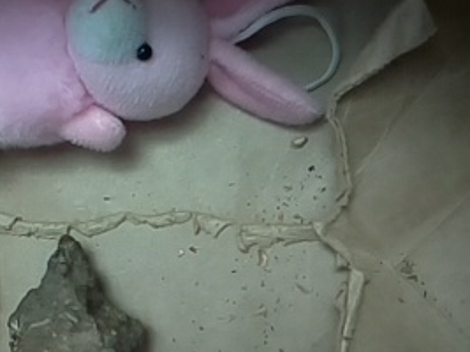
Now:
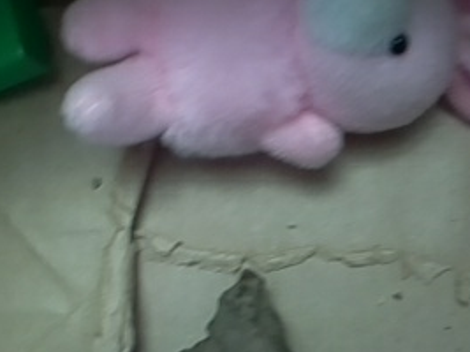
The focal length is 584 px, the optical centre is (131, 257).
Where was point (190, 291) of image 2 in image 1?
[31, 256]
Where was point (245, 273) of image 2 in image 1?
[62, 238]
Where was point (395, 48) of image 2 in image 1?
[141, 56]
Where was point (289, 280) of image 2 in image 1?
[108, 242]
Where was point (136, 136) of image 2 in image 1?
out of view
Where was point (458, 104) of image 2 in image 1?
[223, 91]
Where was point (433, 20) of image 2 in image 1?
[176, 30]
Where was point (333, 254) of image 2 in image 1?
[139, 218]
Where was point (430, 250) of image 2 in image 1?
[214, 210]
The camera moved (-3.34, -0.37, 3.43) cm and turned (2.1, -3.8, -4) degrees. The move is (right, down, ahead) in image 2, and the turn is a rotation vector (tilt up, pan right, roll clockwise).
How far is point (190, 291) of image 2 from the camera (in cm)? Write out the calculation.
Match in image 1: (31, 256)
Lens distortion: small
Corrected for the turn = (31, 256) rotated by (-2.1, 3.8, 4) degrees = (70, 272)
Shift in x = 70 − 190 = -120 px
Pixels from centre = 70 − 131 = -61 px
Depth = (focal length × move right − pixels from centre × move ahead) / shift = (584 × (-3.34) − (-61) × 3.43) / (-120) = (-1950.56 − (-209.23)) / (-120) = -1741.33 / (-120) = 14.5 cm
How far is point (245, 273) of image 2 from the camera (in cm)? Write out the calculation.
Match in image 1: (62, 238)
Lens distortion: small
Corrected for the turn = (62, 238) rotated by (-2.1, 3.8, 4) degrees = (102, 256)
Shift in x = 102 − 245 = -143 px
Pixels from centre = 102 − 131 = -29 px
Depth = (focal length × move right − pixels from centre × move ahead) / shift = (584 × (-3.34) − (-29) × 3.43) / (-143) = (-1950.56 − (-99.47)) / (-143) = -1851.09 / (-143) = 12.9 cm
